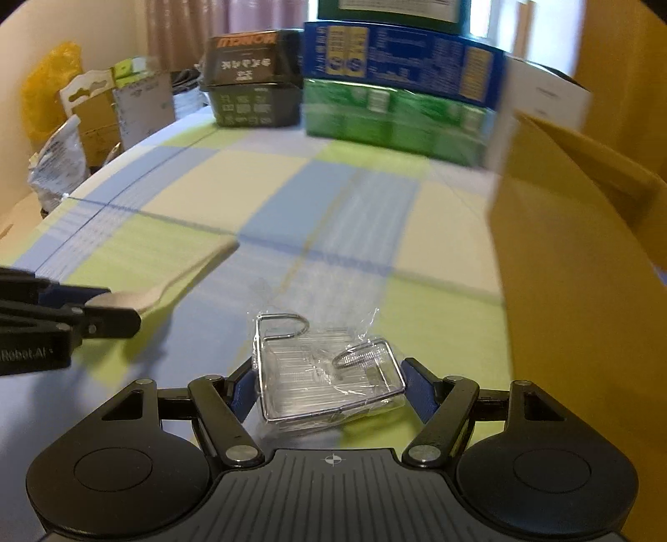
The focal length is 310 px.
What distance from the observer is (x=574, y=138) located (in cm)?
20.4

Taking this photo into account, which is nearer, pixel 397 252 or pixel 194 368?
pixel 194 368

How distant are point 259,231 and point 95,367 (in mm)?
184

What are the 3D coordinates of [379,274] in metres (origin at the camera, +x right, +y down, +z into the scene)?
(0.037, -0.011, 0.244)

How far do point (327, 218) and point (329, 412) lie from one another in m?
0.209

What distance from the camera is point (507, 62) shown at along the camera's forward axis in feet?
0.893

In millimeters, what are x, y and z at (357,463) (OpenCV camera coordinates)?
(5, 35, 55)

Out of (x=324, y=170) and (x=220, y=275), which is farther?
(x=324, y=170)

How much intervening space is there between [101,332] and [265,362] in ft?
0.352

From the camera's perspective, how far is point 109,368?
0.562 ft

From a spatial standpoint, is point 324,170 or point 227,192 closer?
point 227,192

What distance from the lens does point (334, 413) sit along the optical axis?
120mm

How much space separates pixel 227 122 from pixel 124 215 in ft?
0.891

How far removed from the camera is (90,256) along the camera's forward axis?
0.820 feet

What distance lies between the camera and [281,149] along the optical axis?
406 mm

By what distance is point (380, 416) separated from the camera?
0.164 m

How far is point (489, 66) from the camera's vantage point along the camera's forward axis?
0.279 meters
